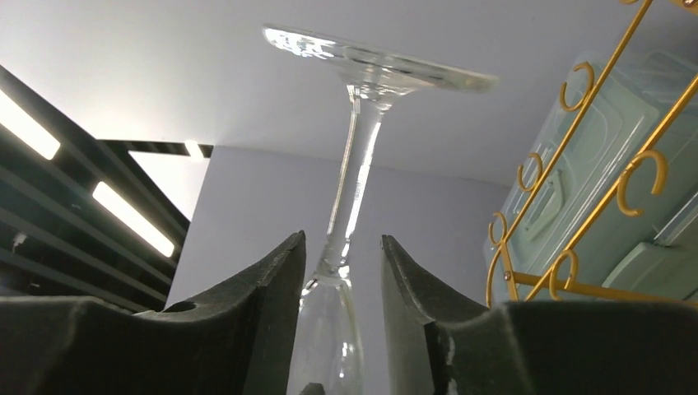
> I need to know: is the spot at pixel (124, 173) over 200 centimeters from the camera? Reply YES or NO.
YES
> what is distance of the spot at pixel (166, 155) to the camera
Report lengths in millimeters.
1074 millimeters
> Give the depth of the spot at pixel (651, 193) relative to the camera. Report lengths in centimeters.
39.7 centimeters
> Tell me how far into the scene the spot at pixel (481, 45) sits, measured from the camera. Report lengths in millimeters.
537 millimeters
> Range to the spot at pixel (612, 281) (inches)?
18.0 inches
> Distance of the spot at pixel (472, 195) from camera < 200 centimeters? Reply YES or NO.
YES
